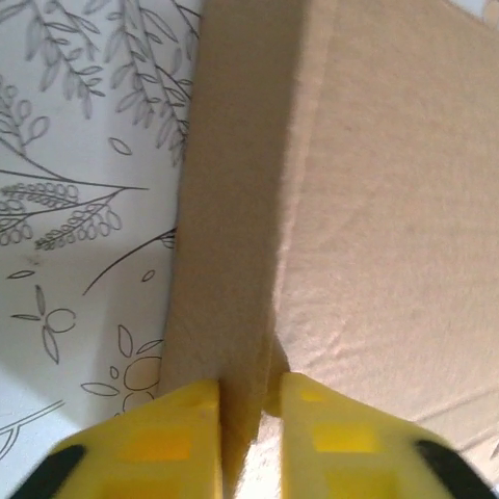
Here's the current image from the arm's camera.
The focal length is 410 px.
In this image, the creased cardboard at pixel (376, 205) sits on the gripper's right.
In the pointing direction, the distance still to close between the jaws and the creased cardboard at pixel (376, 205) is 6.1 cm.
